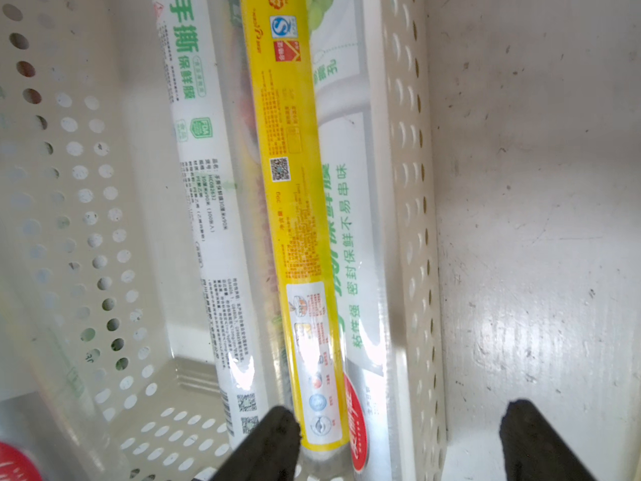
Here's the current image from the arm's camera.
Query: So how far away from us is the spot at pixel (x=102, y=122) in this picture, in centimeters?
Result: Roughly 27.2 centimeters.
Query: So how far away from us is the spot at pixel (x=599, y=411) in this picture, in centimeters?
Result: Roughly 15.1 centimeters.
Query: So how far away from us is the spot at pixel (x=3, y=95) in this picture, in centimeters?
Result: Roughly 23.5 centimeters.
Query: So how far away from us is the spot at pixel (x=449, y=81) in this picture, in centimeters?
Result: Roughly 15.9 centimeters.
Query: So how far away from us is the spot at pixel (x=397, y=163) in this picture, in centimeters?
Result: Roughly 11.1 centimeters.
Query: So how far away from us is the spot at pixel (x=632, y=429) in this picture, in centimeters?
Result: Roughly 14.4 centimeters.
